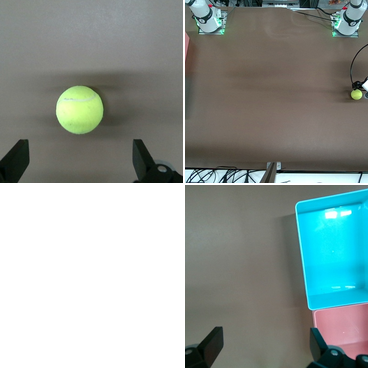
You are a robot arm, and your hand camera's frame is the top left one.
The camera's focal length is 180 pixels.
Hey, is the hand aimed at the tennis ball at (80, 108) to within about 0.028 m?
Yes

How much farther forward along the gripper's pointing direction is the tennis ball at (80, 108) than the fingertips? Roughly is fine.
Approx. 8 cm

